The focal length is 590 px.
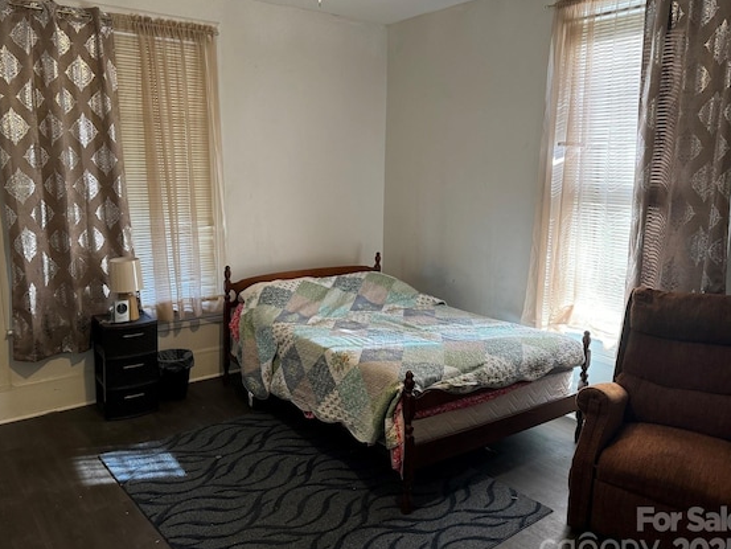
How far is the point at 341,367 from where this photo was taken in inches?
117

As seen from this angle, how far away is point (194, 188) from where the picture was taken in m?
3.98

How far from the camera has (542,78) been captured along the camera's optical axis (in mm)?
3740

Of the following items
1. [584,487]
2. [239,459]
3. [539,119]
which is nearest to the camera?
[584,487]

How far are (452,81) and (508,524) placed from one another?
3041mm

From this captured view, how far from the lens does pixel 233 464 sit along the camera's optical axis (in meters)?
3.07

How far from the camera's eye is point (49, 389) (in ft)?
12.0

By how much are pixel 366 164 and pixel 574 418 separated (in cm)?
252

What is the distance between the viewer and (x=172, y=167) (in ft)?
12.7

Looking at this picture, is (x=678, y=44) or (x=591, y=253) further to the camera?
(x=591, y=253)

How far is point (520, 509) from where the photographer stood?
8.94ft

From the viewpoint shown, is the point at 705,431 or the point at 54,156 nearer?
the point at 705,431

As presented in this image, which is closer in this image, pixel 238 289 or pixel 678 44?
pixel 678 44

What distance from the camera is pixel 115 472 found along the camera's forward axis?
9.72 ft

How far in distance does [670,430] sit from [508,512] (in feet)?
2.63

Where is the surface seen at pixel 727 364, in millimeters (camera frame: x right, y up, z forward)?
(1620, -401, 2676)

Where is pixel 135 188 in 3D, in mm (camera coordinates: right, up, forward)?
(-1491, 557, 3760)

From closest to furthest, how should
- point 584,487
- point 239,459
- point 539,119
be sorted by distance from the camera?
point 584,487, point 239,459, point 539,119

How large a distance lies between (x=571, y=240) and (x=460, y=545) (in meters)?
1.98

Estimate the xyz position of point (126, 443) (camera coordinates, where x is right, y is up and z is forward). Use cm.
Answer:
(-135, -95, 328)

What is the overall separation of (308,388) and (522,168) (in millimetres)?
2018

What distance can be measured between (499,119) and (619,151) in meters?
0.92

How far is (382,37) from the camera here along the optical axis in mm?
4825
